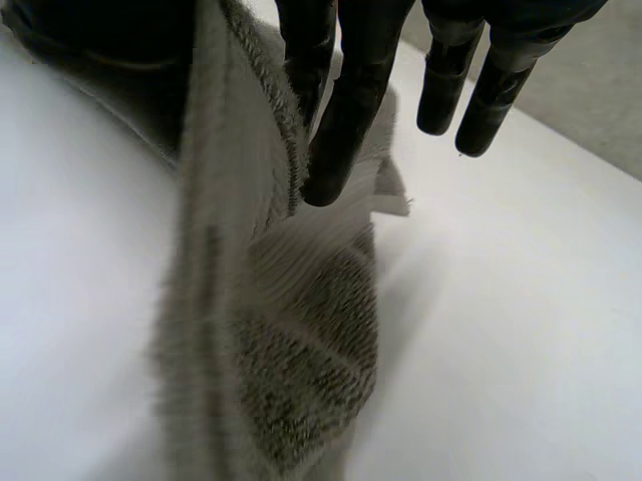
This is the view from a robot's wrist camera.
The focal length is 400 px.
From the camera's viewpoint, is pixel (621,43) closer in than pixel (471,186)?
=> No
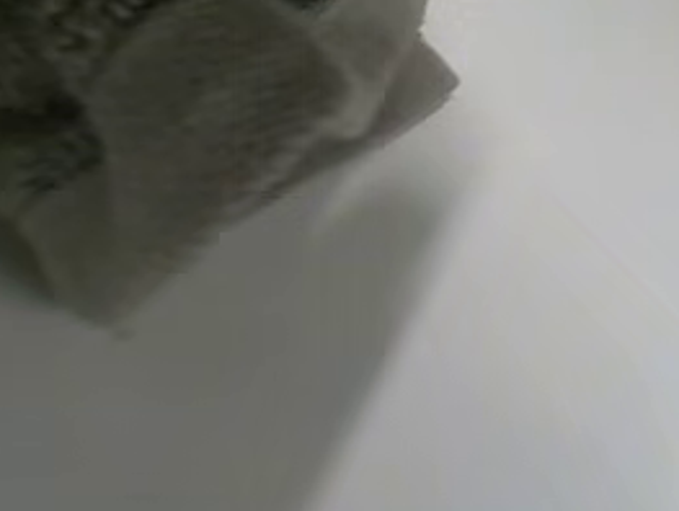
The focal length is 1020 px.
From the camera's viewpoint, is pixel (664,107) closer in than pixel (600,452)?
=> No
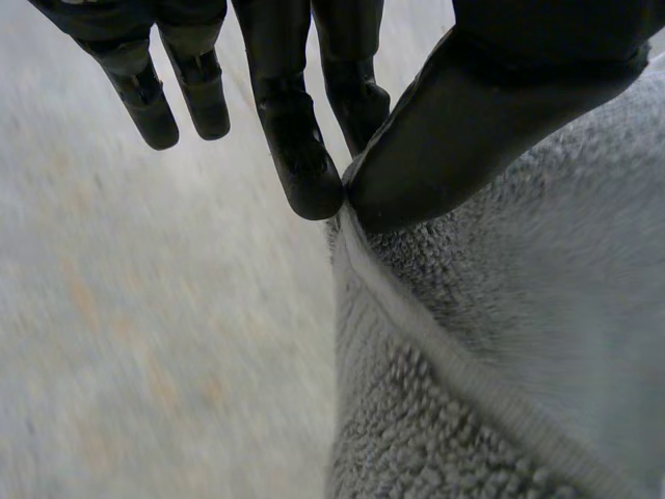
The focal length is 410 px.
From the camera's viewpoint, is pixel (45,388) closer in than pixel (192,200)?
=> Yes
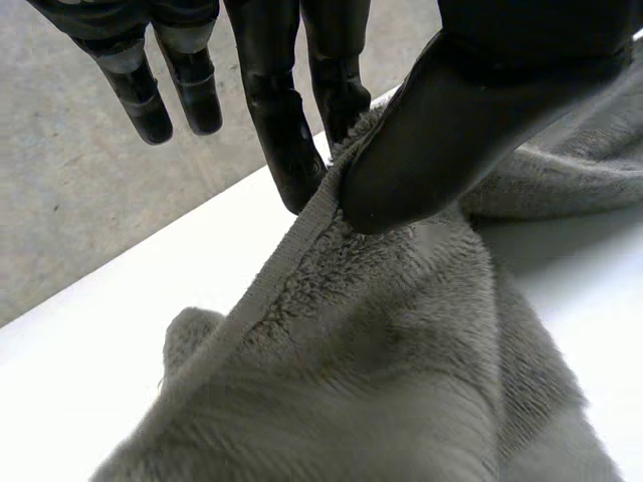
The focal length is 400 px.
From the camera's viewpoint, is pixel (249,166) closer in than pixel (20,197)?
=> No
